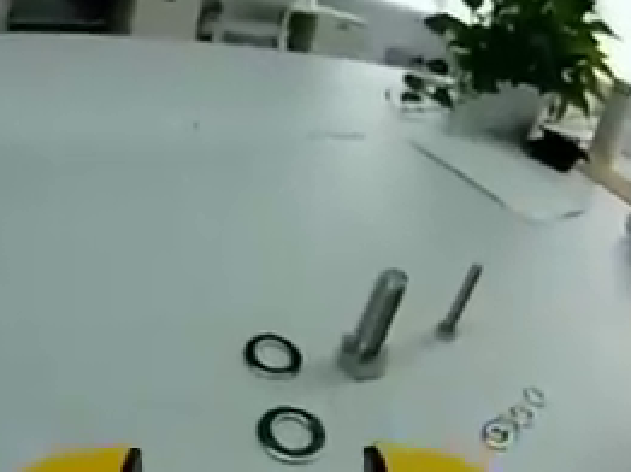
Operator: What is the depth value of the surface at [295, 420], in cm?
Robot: 26.4 cm.
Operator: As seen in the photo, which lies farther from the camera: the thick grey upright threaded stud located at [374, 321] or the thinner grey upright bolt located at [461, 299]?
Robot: The thinner grey upright bolt.
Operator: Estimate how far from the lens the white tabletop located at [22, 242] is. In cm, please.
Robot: 32.7 cm.
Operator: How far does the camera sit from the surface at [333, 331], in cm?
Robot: 34.0 cm.
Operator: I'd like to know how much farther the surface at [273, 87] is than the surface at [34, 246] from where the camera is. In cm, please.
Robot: 55.1 cm.
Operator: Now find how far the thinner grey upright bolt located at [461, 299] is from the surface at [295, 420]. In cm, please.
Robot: 15.3 cm.
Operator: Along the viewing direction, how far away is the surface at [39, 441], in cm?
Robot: 20.2 cm.
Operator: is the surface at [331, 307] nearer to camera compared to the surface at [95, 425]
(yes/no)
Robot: No.
